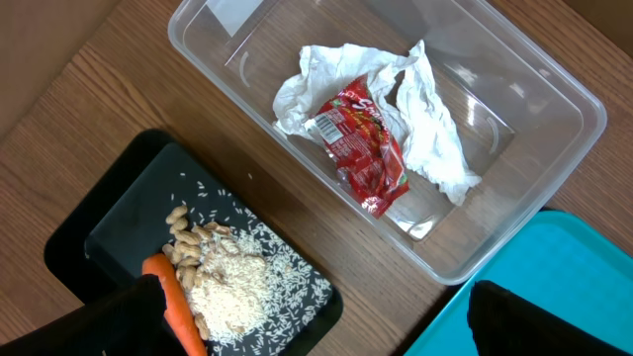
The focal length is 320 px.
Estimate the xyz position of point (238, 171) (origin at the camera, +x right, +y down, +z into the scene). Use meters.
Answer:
(-0.087, -0.008, 0.353)

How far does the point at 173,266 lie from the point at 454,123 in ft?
1.109

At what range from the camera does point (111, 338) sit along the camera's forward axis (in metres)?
0.072

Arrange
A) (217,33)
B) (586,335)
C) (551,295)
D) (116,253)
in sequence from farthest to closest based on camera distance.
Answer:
(116,253) → (551,295) → (217,33) → (586,335)

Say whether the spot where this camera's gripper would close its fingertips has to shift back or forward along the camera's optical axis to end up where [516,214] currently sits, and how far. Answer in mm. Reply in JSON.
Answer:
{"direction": "forward", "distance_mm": 153}

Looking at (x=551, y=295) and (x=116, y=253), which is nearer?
(x=551, y=295)

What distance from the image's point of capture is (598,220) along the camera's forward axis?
0.334 meters

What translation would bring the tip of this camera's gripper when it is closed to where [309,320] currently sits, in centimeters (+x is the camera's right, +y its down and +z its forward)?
(-0.9, 12.0, 25.2)

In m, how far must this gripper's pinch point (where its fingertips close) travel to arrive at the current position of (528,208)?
0.219

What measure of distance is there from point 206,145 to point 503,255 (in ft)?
1.117

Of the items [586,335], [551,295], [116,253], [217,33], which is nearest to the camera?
[586,335]

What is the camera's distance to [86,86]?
0.362m

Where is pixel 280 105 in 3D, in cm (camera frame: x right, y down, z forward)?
(-3.8, -7.4, 32.6)

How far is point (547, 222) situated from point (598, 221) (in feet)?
0.183

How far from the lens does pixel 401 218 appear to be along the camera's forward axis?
0.343 metres

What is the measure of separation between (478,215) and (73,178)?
0.451m

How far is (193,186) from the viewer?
352mm

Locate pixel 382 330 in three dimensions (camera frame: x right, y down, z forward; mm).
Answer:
(69, 165, 347)

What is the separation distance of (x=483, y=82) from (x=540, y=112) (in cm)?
6.1

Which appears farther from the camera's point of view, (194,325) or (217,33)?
(194,325)

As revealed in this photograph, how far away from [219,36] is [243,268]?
23.9 centimetres

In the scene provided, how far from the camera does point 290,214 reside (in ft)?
1.151

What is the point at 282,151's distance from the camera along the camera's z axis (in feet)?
1.151

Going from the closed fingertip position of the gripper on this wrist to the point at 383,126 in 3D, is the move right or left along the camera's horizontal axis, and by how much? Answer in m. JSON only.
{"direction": "right", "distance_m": 0.059}

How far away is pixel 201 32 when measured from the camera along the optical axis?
0.287 m

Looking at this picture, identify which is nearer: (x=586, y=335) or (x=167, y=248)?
(x=586, y=335)

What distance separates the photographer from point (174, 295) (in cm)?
33.4
